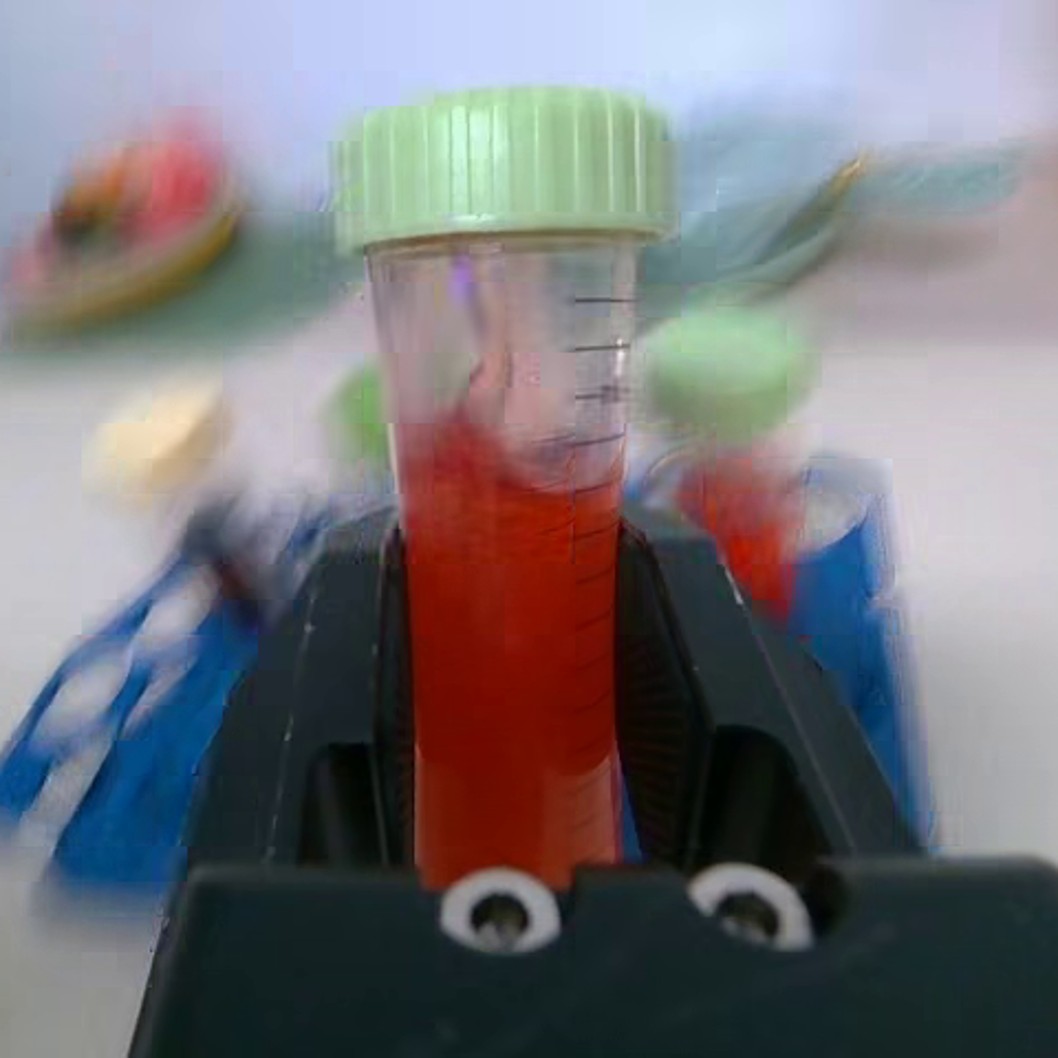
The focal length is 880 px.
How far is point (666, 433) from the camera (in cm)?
17.1
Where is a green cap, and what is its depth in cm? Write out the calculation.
Location: (494, 159)
Edge pixels: (333, 173), (668, 159)
Apparent span = √((668 - 333)² + (173 - 159)²) = 335 px
True span ≈ 2.9 cm
Depth = focal length · true span / apparent span = 880 · 2.9 / 335 = 7.6 cm
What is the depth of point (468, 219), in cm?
7.1
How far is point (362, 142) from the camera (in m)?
0.073
